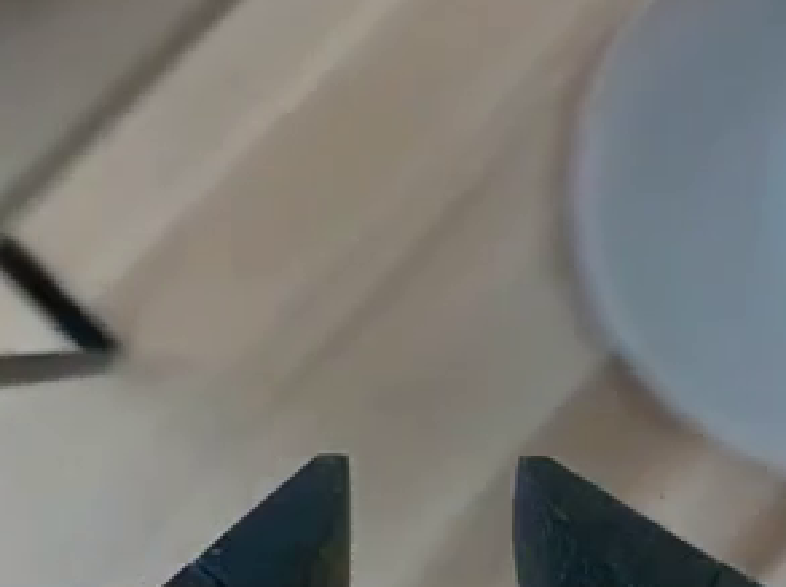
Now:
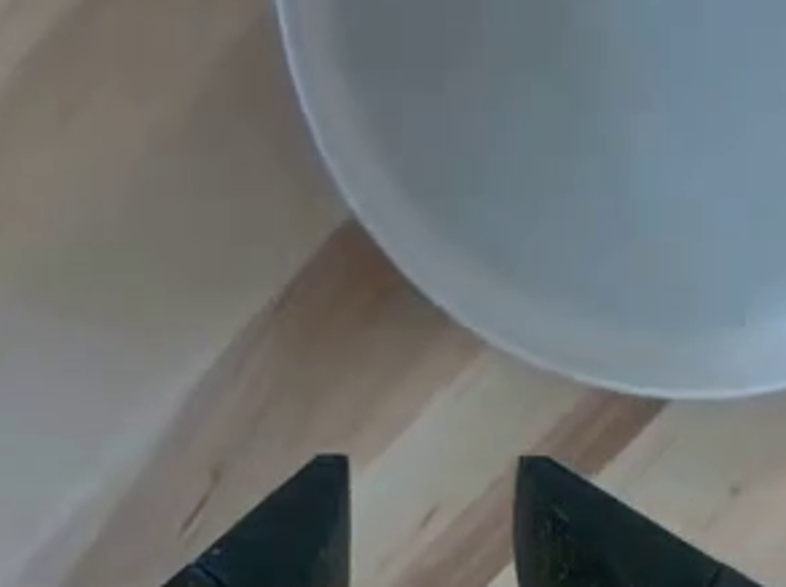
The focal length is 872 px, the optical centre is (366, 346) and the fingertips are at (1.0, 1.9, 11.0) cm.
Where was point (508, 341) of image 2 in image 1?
[723, 433]
